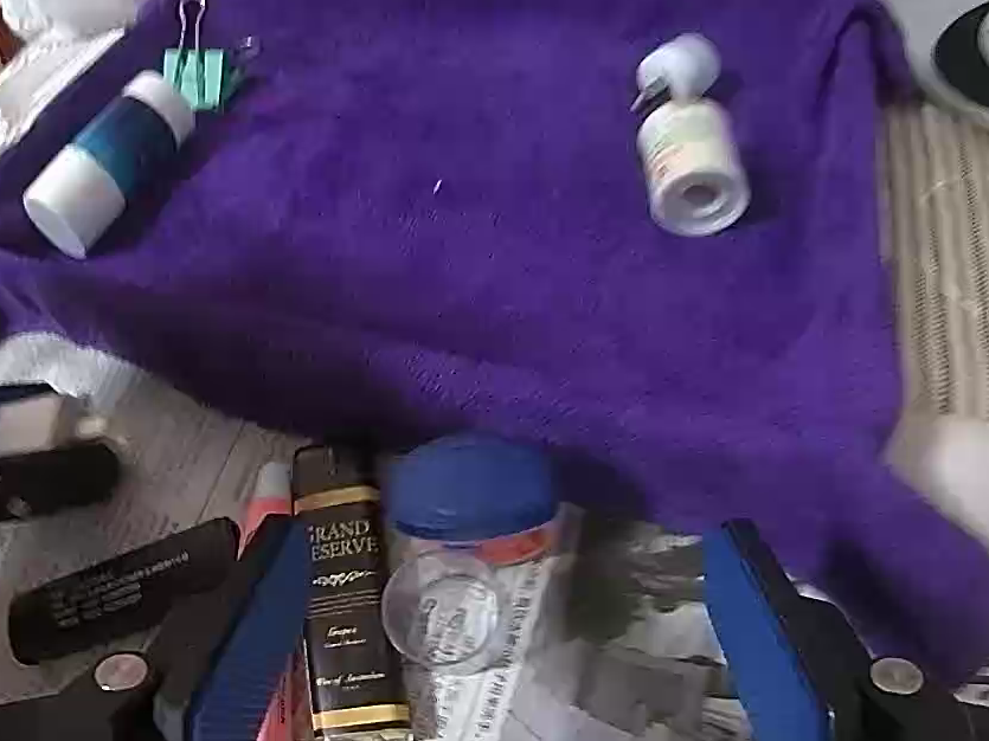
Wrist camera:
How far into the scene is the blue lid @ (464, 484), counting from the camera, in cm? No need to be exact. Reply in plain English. The range from the camera to the blue lid @ (464, 484) is 15 centimetres.
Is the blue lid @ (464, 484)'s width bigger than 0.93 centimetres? yes
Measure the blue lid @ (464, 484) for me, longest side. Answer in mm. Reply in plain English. Tip to tip, the blue lid @ (464, 484) measures about 36 millimetres.
